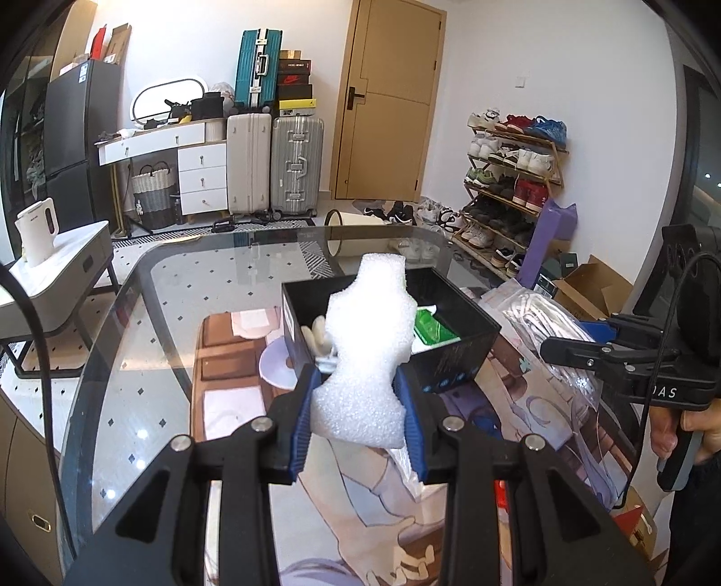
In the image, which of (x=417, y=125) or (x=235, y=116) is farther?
(x=417, y=125)

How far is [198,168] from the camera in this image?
4.834ft

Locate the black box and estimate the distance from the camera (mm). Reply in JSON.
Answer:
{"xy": [455, 355], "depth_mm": 220}

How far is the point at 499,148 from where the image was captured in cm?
141.6

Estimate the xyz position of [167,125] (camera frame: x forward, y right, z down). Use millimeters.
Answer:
(1227, -1271, -1155)

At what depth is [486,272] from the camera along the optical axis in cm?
52.5

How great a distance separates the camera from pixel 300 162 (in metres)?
1.67

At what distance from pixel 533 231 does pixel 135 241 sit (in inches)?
99.10

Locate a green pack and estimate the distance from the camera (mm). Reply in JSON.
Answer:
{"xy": [432, 331], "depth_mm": 270}

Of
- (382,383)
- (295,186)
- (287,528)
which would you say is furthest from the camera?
(295,186)

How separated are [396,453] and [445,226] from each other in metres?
2.08

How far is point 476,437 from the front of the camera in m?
0.07

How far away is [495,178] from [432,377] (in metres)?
1.85

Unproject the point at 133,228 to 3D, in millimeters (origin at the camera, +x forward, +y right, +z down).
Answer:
(1606, -1795, -569)

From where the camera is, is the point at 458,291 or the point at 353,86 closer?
the point at 458,291

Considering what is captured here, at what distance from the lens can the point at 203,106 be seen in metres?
1.26

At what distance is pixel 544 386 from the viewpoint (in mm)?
272

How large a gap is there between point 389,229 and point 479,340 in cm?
48.7

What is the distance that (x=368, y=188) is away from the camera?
8.163 feet
